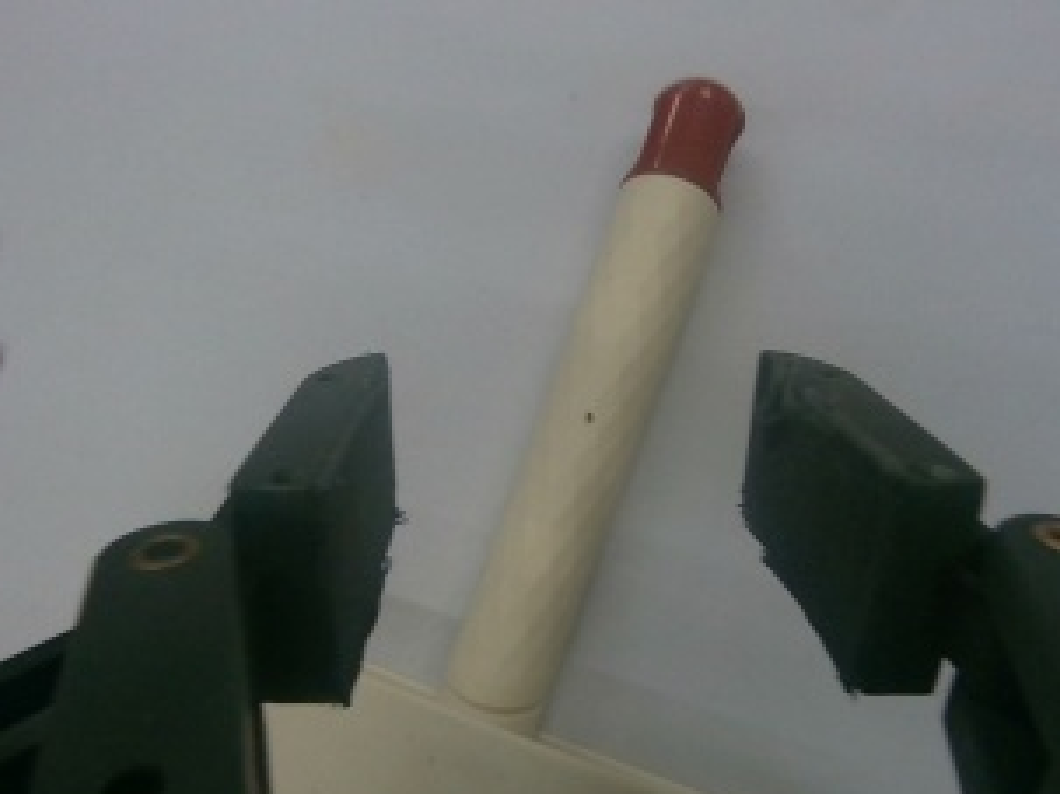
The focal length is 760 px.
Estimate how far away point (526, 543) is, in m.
0.151
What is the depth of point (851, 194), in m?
0.184
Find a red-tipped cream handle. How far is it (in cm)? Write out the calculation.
Location: (648, 267)
Opposite edges: (554, 384), (646, 417)
Size in pixels = sqrt((646 - 554)^2 + (417 - 384)^2) = 98 px
Actual size: about 2.0 cm
Distance = focal length * actual size / size in pixels = 760 * 2.0 / 98 = 15.5 cm
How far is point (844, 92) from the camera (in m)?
0.194
